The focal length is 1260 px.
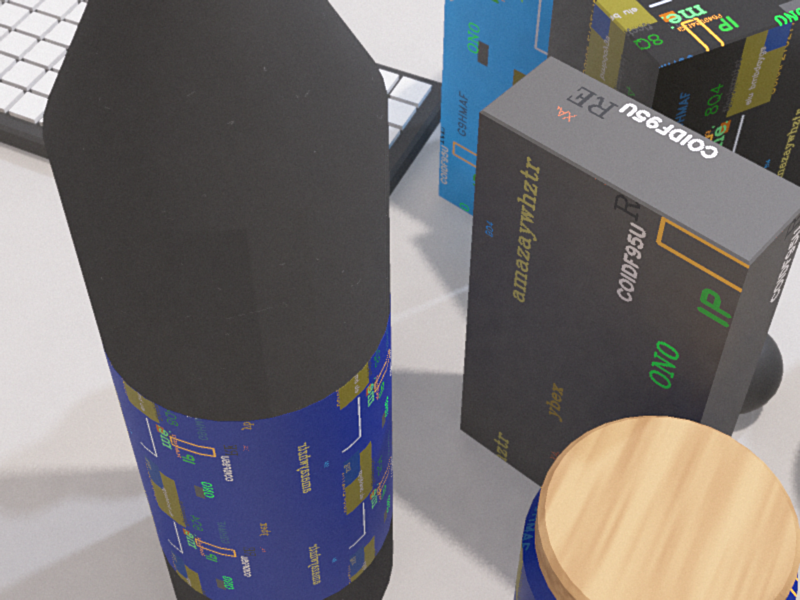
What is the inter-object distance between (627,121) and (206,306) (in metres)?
0.157

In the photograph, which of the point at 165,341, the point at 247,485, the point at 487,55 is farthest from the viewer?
the point at 487,55

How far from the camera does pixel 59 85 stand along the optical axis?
0.309 meters

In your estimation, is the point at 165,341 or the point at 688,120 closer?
the point at 165,341

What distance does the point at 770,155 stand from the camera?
19.93 inches

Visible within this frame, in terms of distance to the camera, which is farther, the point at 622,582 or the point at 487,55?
the point at 487,55

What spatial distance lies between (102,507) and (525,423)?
17.5 centimetres

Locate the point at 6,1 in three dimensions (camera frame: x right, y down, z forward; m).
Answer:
(-0.221, -0.168, 0.711)

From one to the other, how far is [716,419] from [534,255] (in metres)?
0.086

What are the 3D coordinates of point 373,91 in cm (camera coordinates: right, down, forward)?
(-0.7, -5.2, 31.6)

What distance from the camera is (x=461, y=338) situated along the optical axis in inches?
22.50

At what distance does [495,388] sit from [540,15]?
0.150 metres

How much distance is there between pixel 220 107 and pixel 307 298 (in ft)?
0.198

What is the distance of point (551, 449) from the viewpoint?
0.496m

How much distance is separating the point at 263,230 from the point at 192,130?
0.029 metres

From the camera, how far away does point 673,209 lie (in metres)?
0.374

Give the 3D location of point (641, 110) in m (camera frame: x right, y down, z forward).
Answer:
(0.077, -0.060, 0.402)

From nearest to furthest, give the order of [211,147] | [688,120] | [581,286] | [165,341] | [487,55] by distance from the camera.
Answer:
[211,147] < [165,341] < [581,286] < [688,120] < [487,55]

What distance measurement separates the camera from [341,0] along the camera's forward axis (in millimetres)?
734

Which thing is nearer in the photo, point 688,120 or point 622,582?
point 622,582

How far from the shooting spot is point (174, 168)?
11.40 inches

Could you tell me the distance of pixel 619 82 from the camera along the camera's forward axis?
46.2cm

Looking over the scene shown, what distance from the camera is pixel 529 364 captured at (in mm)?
471
